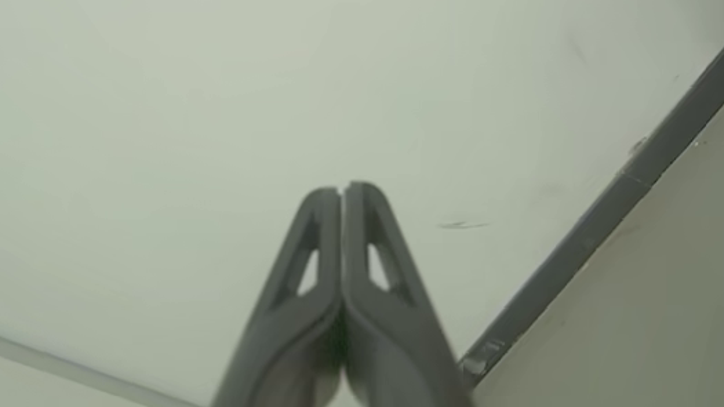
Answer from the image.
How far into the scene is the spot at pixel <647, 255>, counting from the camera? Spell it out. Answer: eighty-two centimetres
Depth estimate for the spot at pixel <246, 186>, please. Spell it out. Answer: eighty-four centimetres
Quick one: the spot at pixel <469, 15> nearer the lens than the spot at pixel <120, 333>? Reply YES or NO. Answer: YES
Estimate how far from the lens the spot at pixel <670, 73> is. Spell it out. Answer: eighty-three centimetres
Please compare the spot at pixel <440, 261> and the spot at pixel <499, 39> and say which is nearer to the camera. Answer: the spot at pixel <499, 39>
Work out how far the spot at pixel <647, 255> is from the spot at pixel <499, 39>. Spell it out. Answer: thirty centimetres
